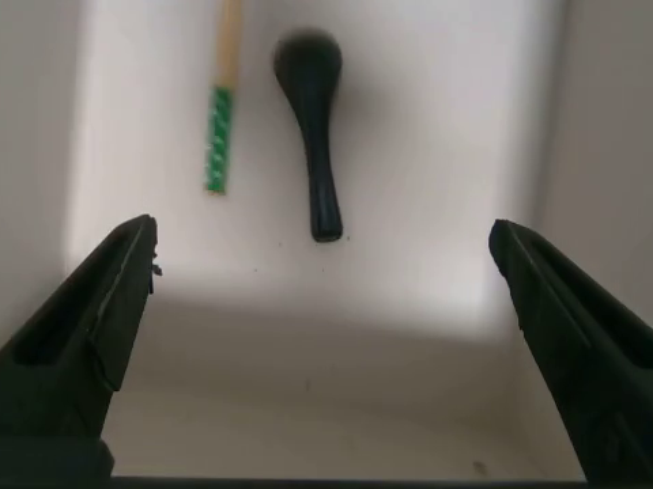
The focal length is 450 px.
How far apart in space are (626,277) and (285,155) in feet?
0.681

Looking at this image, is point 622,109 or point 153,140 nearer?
point 622,109

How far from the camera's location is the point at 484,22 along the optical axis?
0.991 feet

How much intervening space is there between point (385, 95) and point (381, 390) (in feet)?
0.677

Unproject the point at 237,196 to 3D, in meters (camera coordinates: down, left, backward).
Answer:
(-0.034, 0.064, -0.314)

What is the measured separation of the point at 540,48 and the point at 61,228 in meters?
0.349

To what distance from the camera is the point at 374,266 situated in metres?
0.317

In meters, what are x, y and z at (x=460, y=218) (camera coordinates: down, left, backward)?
(-0.018, -0.091, -0.313)

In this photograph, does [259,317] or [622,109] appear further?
[259,317]

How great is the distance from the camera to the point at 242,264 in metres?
0.318

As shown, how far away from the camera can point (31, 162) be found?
0.264 meters

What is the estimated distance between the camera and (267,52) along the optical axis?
0.305 meters

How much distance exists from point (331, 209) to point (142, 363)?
6.97 inches

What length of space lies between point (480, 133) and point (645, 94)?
0.110 meters

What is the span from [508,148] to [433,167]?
0.165 ft

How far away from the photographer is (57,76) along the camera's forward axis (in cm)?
27.6

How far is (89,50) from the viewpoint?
0.987ft

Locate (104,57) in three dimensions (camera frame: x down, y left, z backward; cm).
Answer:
(-13.3, 15.8, -30.3)

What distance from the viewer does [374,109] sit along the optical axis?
30.8 cm

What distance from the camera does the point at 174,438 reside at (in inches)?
9.25
